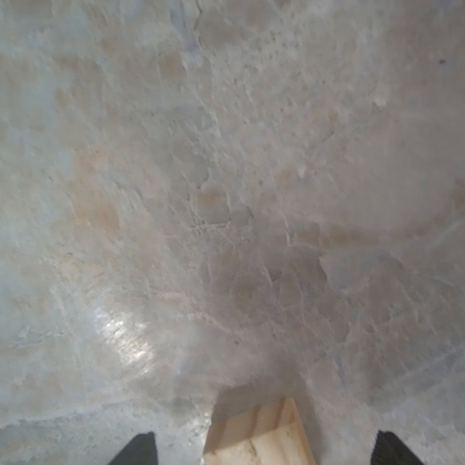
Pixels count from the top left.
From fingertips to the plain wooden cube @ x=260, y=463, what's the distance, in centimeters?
roughly 0.5 centimeters
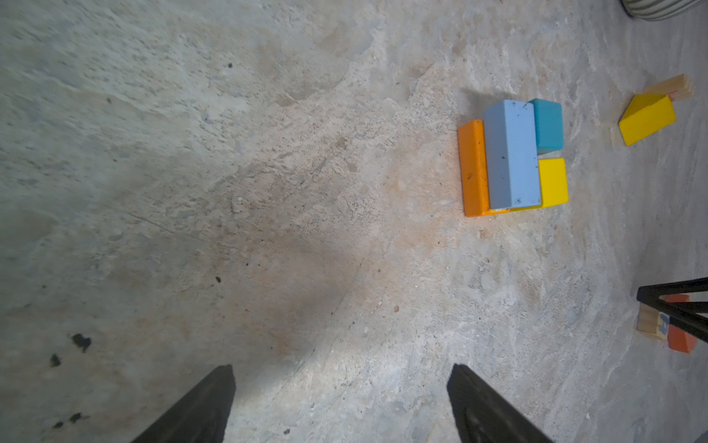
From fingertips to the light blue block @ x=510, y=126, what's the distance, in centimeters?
roughly 16.3 centimeters
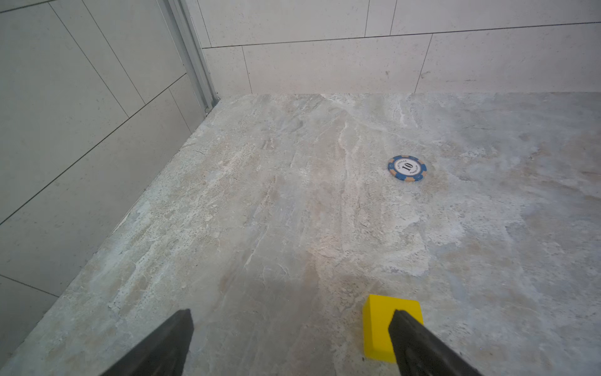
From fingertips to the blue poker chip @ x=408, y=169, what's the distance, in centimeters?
roughly 21.9 centimeters
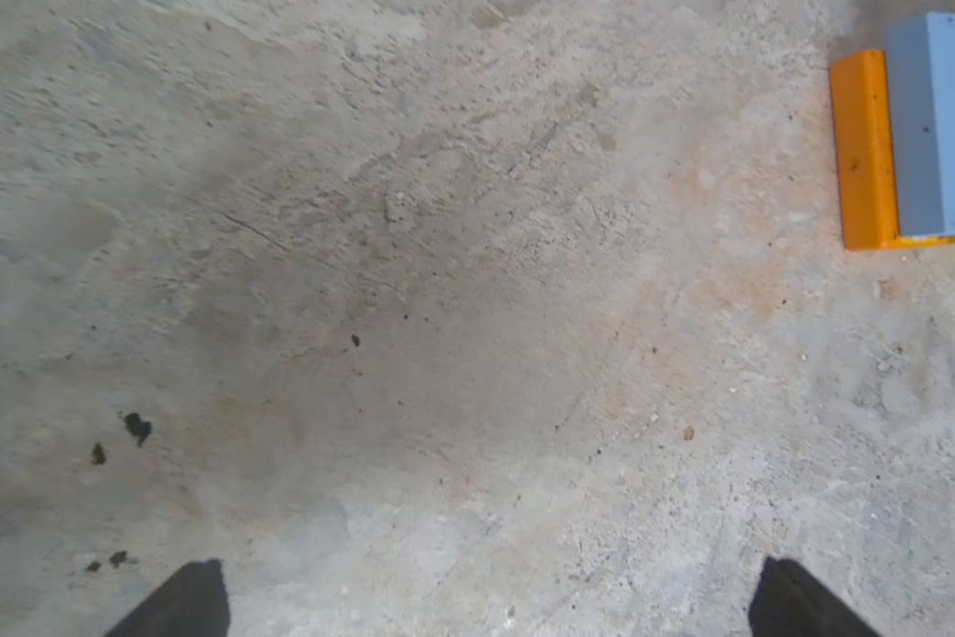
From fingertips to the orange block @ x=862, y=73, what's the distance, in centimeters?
roughly 18.2 centimeters
